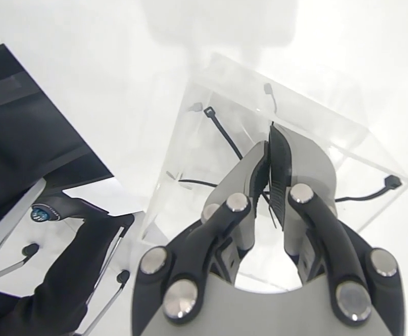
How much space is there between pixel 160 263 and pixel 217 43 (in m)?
0.092

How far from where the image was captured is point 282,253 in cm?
17.6

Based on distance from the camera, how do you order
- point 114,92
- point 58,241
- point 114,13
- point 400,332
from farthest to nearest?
point 58,241 → point 114,92 → point 114,13 → point 400,332

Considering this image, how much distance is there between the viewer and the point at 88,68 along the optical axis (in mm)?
130

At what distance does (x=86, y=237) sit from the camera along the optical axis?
0.953 metres

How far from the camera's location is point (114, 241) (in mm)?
1066

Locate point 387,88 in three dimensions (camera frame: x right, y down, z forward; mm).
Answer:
(89, -38, 88)

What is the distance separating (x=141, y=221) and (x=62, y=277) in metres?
0.424

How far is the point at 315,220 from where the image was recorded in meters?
0.072

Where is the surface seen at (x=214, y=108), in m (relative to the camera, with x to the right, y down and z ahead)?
(0.006, -0.032, 0.122)

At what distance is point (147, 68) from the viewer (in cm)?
12.1

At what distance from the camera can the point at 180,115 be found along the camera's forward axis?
0.431ft

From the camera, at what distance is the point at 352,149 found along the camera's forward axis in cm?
11.2

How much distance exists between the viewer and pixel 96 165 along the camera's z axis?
1.995 ft

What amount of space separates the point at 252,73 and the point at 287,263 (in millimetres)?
152

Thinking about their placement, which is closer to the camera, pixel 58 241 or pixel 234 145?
pixel 234 145

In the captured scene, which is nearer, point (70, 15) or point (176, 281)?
point (176, 281)

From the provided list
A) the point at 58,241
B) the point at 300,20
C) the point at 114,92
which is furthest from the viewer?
the point at 58,241

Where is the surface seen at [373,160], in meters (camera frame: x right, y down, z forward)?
(0.098, -0.003, 0.112)

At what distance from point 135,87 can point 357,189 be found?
14.2cm

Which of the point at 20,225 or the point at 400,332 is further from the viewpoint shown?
the point at 20,225

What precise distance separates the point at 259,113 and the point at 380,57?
2.57 inches

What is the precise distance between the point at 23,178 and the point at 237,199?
569 mm
